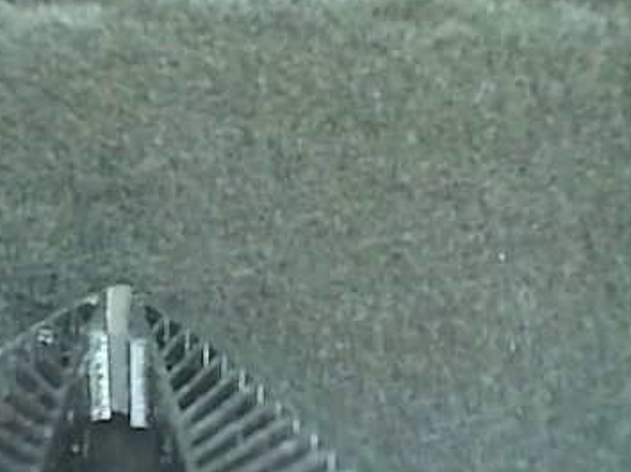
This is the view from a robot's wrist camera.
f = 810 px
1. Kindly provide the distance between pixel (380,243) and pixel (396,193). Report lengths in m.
0.008 m
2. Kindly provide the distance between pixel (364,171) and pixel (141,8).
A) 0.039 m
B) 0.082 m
A)
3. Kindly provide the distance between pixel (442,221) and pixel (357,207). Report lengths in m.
0.013 m
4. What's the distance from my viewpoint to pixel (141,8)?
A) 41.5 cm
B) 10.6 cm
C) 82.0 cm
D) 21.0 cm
B)
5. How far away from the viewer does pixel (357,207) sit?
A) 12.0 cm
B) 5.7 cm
A)
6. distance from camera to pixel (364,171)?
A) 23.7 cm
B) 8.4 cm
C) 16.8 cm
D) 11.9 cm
D)
